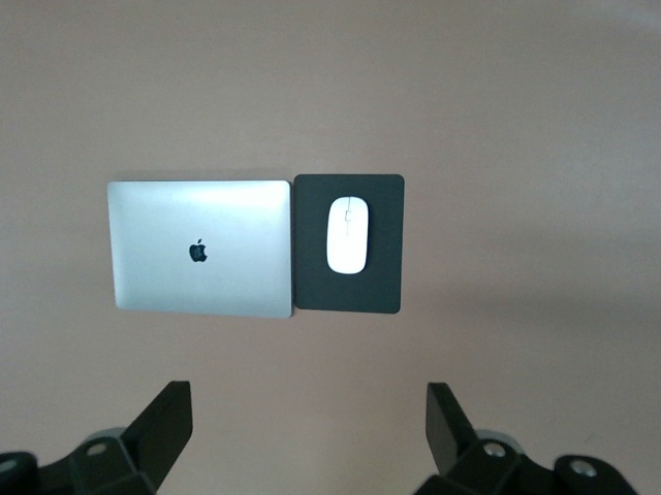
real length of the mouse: 11.4 centimetres
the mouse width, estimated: 5.8 centimetres
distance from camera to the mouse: 59.4 centimetres
